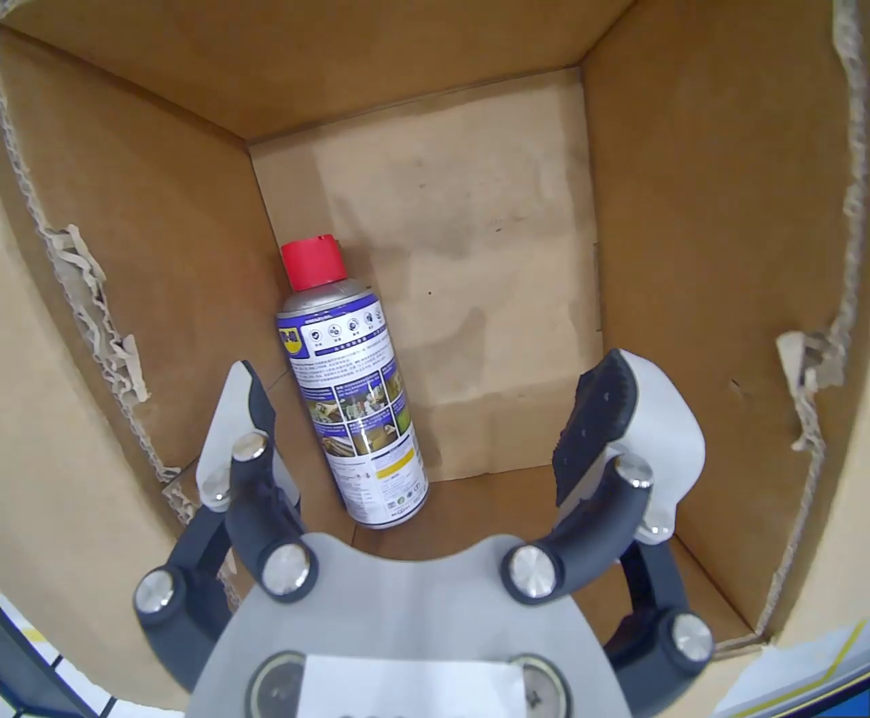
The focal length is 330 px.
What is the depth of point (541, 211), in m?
0.22
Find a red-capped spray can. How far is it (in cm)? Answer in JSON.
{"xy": [353, 394], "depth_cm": 19.1}
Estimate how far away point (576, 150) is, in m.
0.21
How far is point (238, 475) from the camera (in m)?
0.08
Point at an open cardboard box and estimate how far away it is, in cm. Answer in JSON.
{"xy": [713, 203], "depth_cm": 12.4}
